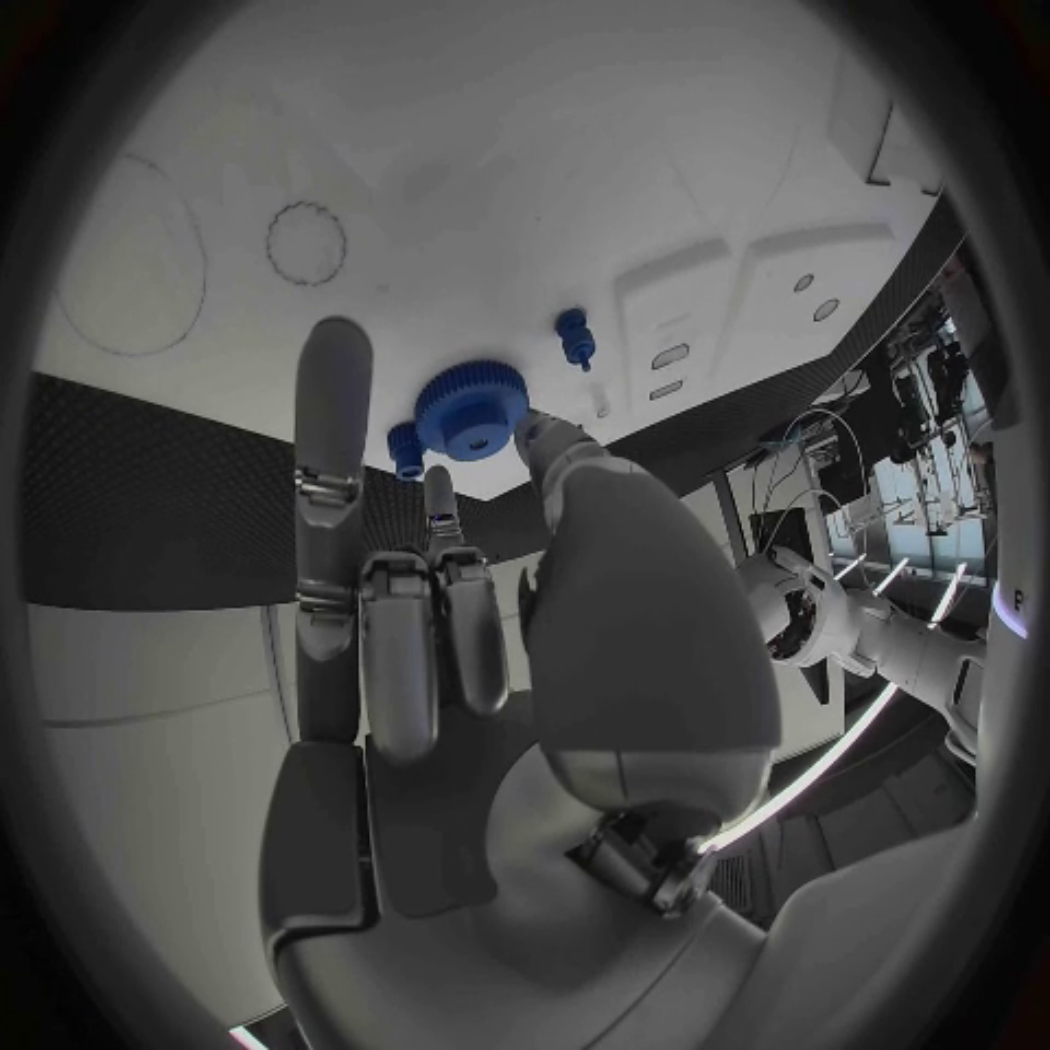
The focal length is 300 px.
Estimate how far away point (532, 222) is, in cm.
7.4
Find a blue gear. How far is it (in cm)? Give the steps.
Location: (471, 410)
Opposite edges: (472, 362), (472, 460)
Size in the image = 460 - 362 = 98 px
Actual size ≈ 4.4 cm
Distance = focal length * actual size / size in the image = 300 * 4.4 / 98 = 13.5 cm
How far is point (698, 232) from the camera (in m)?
0.08
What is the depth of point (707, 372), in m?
0.18
